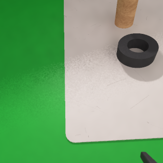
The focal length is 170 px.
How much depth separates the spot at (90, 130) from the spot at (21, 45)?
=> About 11.4 cm
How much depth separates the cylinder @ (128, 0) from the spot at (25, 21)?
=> About 8.1 cm
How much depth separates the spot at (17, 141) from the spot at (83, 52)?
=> About 9.4 cm
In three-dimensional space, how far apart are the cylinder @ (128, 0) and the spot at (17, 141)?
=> About 27.6 cm
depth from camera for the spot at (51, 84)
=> About 26.2 cm
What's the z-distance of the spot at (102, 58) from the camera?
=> About 29.0 cm
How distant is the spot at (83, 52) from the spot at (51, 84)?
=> About 8.4 cm
